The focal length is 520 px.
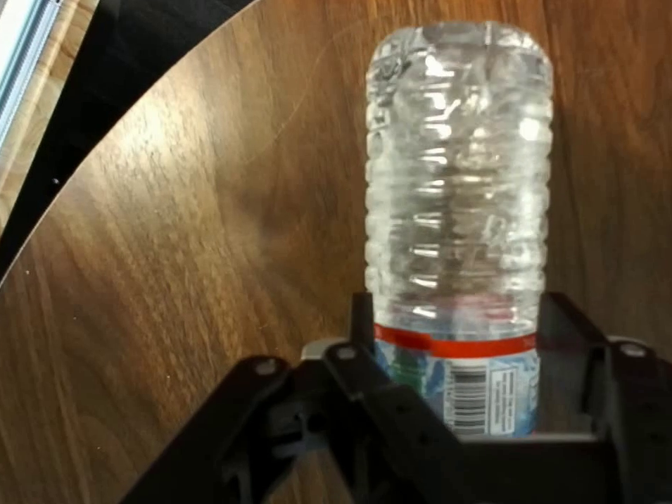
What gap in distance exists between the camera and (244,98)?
208mm

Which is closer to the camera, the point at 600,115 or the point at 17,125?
the point at 600,115

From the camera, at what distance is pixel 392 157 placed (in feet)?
0.497

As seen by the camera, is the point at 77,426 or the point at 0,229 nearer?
the point at 77,426

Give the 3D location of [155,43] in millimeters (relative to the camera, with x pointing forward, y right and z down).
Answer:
(1165, -394, -458)

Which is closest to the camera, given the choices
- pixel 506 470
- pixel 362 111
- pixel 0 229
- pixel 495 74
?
pixel 506 470

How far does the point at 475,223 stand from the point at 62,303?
0.171 metres

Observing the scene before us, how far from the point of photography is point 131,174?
8.32 inches

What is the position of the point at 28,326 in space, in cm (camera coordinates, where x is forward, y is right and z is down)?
(22.0, -12.6, 3.1)

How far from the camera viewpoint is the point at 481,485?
7.6 centimetres

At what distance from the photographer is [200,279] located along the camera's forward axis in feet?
0.715

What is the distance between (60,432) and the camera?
8.90 inches

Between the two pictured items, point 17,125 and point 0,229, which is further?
point 0,229

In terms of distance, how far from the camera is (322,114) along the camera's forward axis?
0.208 m

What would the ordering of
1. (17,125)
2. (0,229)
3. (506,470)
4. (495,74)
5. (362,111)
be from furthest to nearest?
(0,229), (17,125), (362,111), (495,74), (506,470)

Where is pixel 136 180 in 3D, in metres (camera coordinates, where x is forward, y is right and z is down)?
(0.212, -0.080, -0.029)

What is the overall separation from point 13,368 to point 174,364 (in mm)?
65

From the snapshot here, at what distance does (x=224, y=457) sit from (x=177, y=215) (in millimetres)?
141

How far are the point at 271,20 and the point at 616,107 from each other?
0.145m

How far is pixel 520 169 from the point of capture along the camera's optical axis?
14.5cm

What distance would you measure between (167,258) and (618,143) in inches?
7.67

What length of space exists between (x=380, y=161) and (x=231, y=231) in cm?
8.4

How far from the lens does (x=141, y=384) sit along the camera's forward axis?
0.224 m
